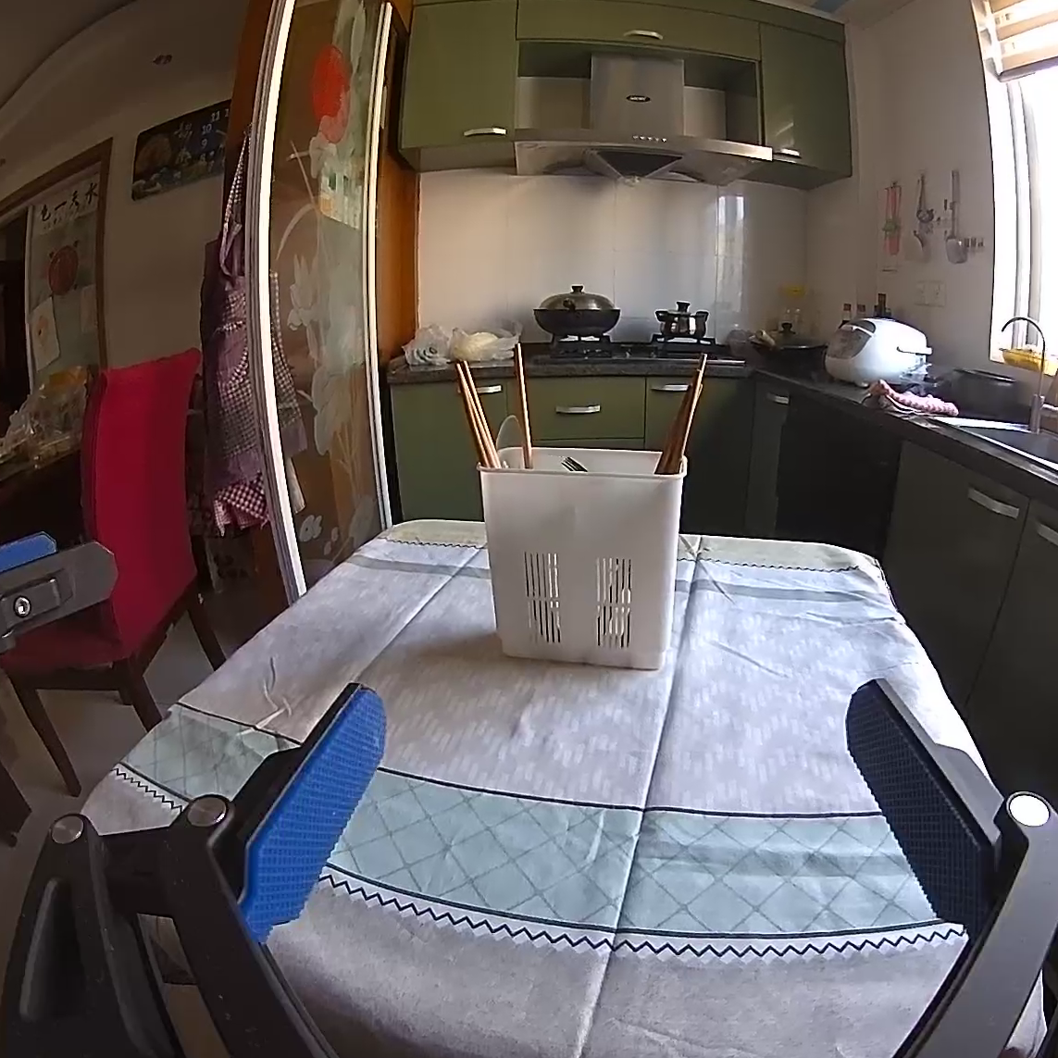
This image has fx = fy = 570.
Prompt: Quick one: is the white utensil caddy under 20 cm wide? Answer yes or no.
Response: Yes

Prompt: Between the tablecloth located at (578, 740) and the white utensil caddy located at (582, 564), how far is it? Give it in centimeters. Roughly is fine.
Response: 12

